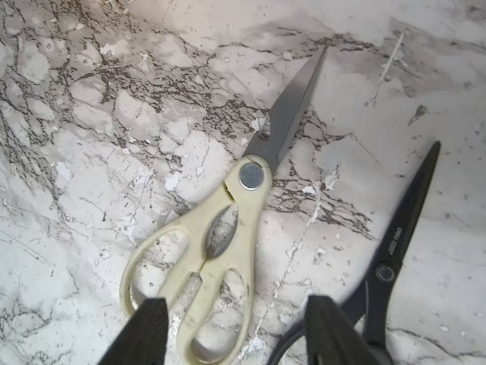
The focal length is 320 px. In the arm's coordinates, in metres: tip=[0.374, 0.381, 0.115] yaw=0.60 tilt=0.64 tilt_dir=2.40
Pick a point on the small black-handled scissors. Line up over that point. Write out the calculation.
Small black-handled scissors: pixel (370, 300)
Going straight down, the gripper lands at: (252, 258)
Offset right in the image ≈ 0.062 m
Offset up in the image ≈ -0.019 m
Image right, in the arm's axes = (cos(yaw), sin(yaw)) = (cos(0.60), sin(0.60)) = (0.825, 0.565)
Image up, in the arm's axes = (-sin(yaw), cos(yaw)) = (-0.565, 0.825)
Move = offset right × image right + offset up × image up = 0.062 × (0.825, 0.565) + (-0.019) × (-0.565, 0.825) = (0.062, 0.019) m
Target = tip + move = (0.374, 0.381) + (0.062, 0.019) = (0.436, 0.400) m
Length of the move = √(0.062² + 0.019²) = 0.065 m
Lined up before moving (within 0.02 m)? 0.065 ≥ 0.02, so no
